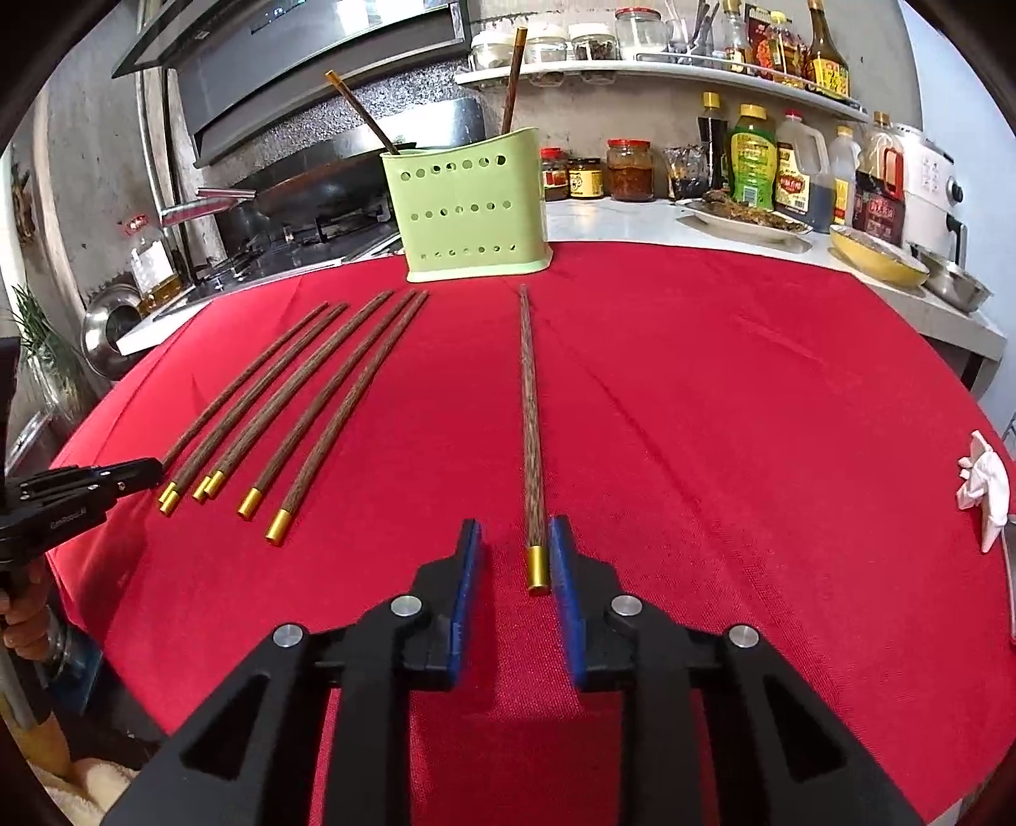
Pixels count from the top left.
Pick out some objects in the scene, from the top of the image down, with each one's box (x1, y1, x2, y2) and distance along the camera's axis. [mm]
1. glass jar: [607, 139, 655, 202], 578 mm
2. glass jar: [540, 147, 570, 201], 628 mm
3. glass jar: [568, 158, 605, 200], 636 mm
4. white plate: [678, 199, 812, 243], 389 mm
5. brown wooden chopstick: [520, 285, 551, 596], 118 mm
6. brown wooden chopstick: [194, 290, 394, 501], 195 mm
7. brown wooden chopstick: [265, 291, 429, 546], 157 mm
8. brown wooden chopstick: [237, 291, 415, 521], 165 mm
9. brown wooden chopstick: [159, 303, 349, 516], 176 mm

